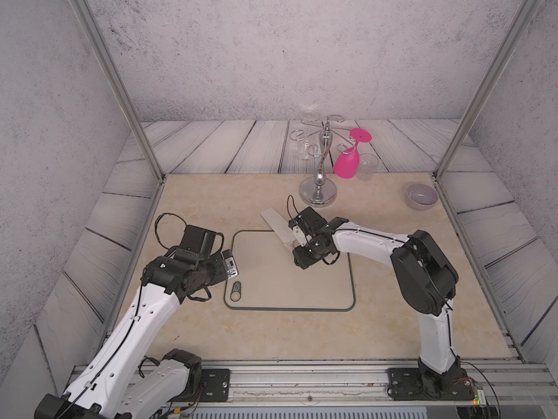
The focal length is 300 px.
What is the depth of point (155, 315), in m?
0.47
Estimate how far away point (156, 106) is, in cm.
103.8
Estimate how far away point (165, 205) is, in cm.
114.3
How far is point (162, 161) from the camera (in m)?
1.22
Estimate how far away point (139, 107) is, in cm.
103.9
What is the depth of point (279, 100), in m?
1.02
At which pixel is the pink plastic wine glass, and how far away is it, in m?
(346, 165), 1.050 m
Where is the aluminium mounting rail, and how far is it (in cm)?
(342, 382), 75.8 cm
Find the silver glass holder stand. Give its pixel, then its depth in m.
(330, 134), 0.961 m
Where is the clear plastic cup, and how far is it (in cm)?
(368, 162), 122.1 cm
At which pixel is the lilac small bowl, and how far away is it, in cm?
(420, 196), 111.5 cm
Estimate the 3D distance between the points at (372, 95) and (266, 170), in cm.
51.4
